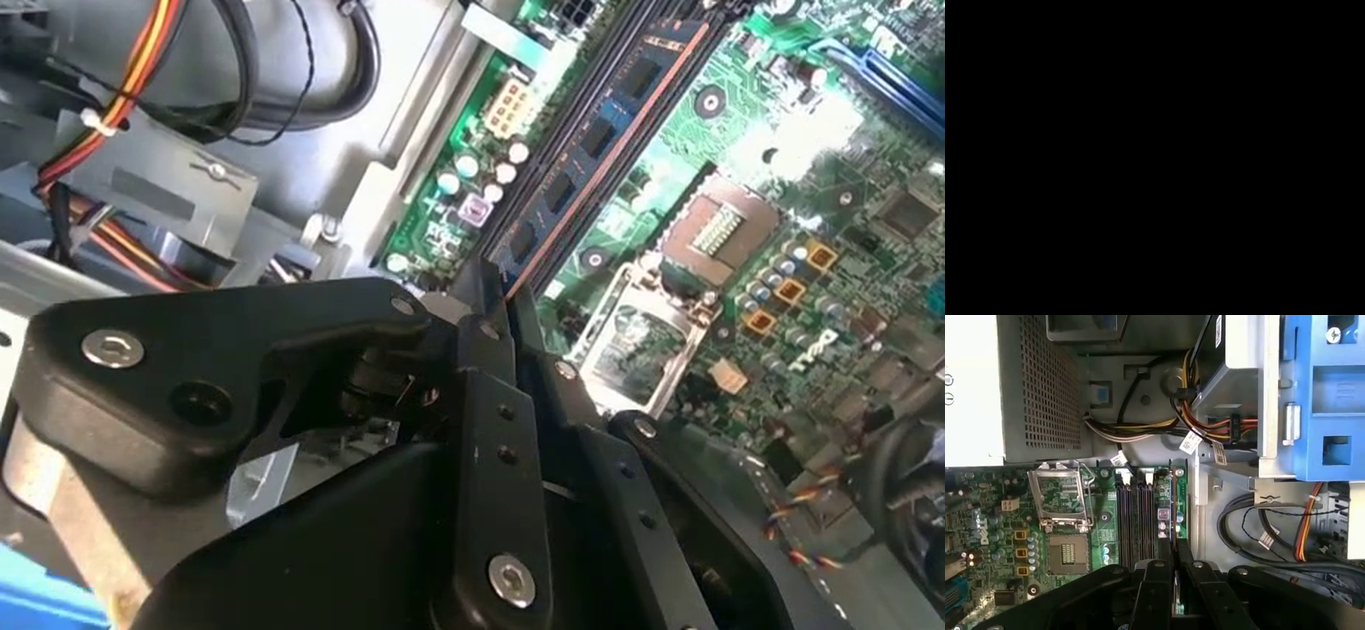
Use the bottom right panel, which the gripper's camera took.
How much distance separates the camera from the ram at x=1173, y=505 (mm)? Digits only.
250
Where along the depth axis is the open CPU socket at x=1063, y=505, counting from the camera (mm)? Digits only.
253
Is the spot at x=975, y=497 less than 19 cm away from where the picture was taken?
No
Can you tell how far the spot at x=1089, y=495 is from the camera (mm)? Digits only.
238
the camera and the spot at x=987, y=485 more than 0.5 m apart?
No
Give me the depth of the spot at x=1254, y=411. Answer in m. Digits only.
0.214
